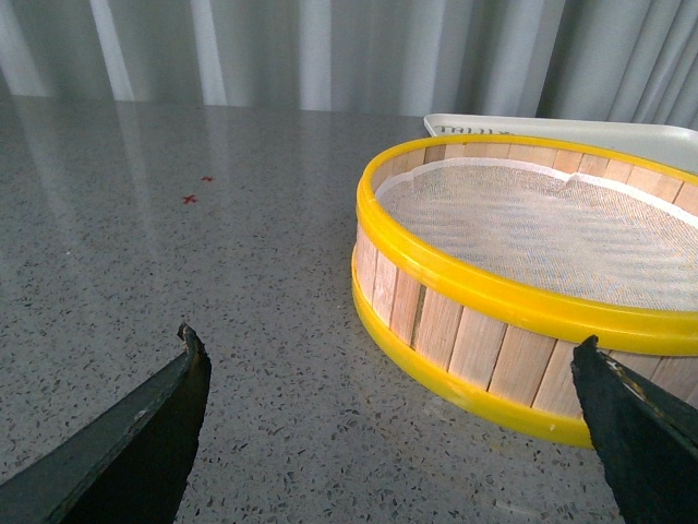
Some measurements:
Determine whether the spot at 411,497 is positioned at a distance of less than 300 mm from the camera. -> Yep
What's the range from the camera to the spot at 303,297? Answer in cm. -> About 25.9 cm
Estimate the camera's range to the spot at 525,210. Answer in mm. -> About 311 mm
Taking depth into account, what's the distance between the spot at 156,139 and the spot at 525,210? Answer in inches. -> About 17.0 in
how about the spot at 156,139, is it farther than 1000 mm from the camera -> Nope
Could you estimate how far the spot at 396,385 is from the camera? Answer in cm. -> About 20.4 cm
